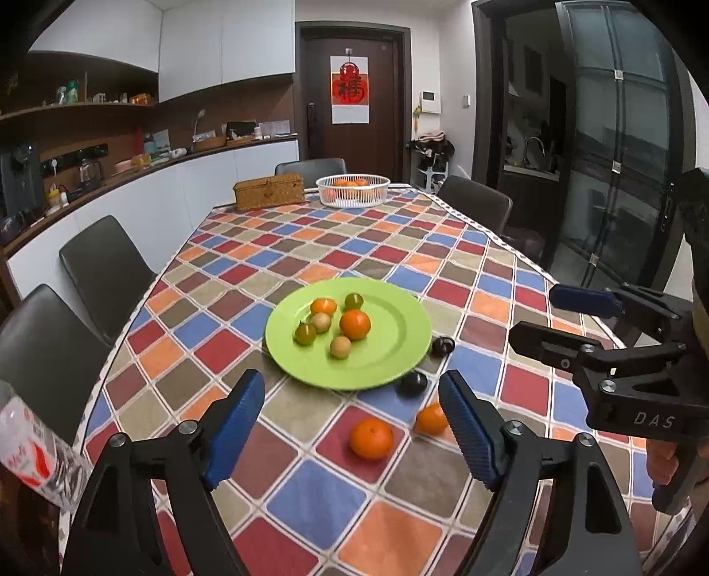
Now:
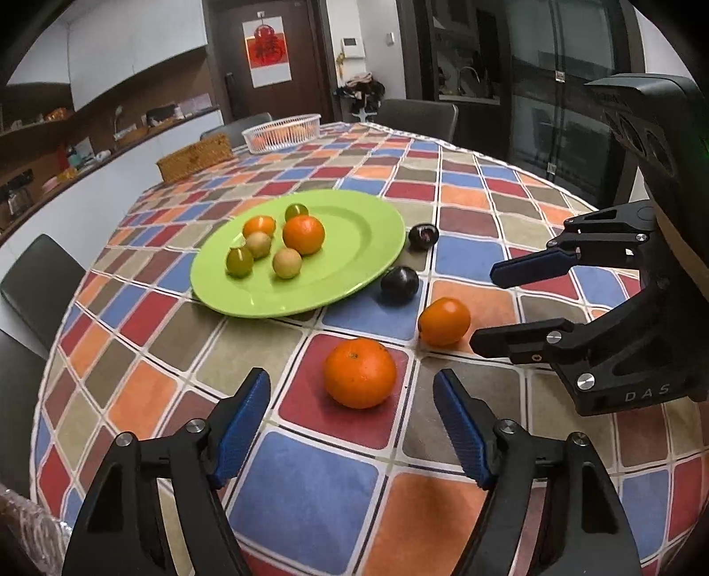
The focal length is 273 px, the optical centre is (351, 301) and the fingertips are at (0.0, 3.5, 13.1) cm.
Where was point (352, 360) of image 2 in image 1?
[368, 425]
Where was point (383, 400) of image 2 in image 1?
[381, 457]
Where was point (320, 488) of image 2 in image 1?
[331, 498]
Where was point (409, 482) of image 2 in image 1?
[382, 507]
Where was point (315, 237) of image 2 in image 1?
[363, 329]
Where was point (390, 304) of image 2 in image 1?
[404, 394]
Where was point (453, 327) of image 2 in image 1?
[436, 424]
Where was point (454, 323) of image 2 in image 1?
[438, 422]
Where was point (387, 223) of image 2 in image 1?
[419, 331]
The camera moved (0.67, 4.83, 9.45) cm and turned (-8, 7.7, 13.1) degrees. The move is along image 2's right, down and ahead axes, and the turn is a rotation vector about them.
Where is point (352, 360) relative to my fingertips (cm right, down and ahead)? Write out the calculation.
In image 1: (368, 425)
Lens distortion: too large to triangulate
Depth ≈ 13.5 cm
Right of the camera = (x − centre x) × depth ÷ focal length = (352 − 351) × 13.5 ÷ 273 = 0.0 cm
Down from the camera = (y − centre y) × depth ÷ focal length = (360 − 301) × 13.5 ÷ 273 = 2.9 cm
From the fingertips = (right, down, depth) − fingertips = (0.0, 2.9, 13.5) − (0.0, 3.5, 13.1) = (0.0, -0.6, 0.4) cm
Is that point where the fingertips would close? maybe
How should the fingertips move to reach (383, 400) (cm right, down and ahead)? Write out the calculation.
In image 1: (381, 457)
Lens distortion: too large to triangulate
Depth ≈ 13.6 cm
Right of the camera ≈ 1.7 cm
Down from the camera ≈ 5.2 cm
From the fingertips = (right, down, depth) − fingertips = (1.7, 5.2, 13.6) − (0.0, 3.5, 13.1) = (1.7, 1.7, 0.5) cm
Is that point where the fingertips would close? maybe
